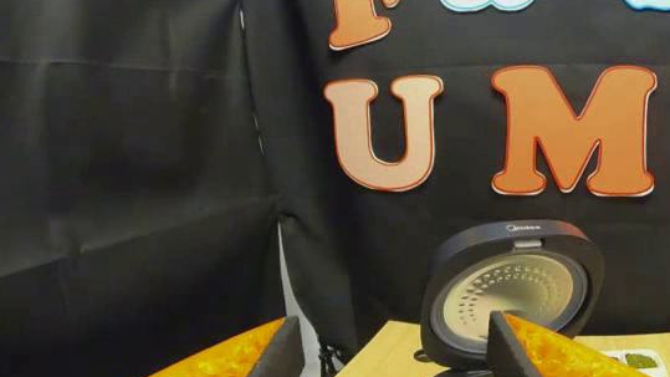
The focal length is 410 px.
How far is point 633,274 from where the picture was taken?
693mm

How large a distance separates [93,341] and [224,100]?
31.02 inches

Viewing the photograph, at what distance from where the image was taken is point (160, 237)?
0.845 m

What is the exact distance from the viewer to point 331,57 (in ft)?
3.371

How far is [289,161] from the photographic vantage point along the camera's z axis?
1177mm

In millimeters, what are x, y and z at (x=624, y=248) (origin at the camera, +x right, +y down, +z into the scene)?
(626, 169, 698)

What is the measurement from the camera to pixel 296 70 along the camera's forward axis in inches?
44.64

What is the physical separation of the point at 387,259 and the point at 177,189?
0.588 m

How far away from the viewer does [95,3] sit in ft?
2.209

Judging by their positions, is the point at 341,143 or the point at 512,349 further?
the point at 341,143

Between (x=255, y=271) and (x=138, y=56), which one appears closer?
(x=138, y=56)

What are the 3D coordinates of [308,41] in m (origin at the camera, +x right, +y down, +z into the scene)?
(-0.083, -0.470, 1.060)

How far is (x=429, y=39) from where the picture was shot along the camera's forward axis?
2.830ft

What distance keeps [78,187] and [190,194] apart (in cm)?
31.2

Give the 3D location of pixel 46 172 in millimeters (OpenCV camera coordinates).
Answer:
(-546, -17, 605)

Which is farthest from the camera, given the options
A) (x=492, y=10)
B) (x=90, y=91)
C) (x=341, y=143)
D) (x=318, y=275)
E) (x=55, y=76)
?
(x=318, y=275)

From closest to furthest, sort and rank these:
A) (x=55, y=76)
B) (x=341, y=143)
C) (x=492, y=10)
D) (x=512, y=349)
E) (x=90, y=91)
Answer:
(x=512, y=349)
(x=55, y=76)
(x=90, y=91)
(x=492, y=10)
(x=341, y=143)

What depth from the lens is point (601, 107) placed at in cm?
67.8

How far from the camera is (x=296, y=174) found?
3.872 ft

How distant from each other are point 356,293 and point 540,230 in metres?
0.929

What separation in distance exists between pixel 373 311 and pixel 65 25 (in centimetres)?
120.8

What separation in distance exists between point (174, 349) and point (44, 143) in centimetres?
58.1

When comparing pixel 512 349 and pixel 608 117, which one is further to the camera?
pixel 608 117
